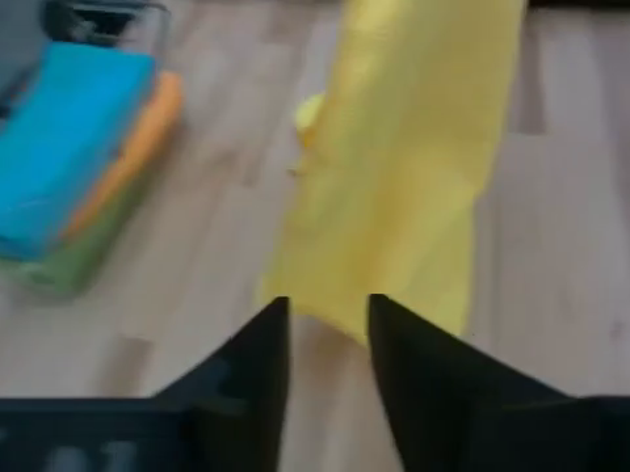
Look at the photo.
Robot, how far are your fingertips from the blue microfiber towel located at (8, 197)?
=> roughly 26 cm
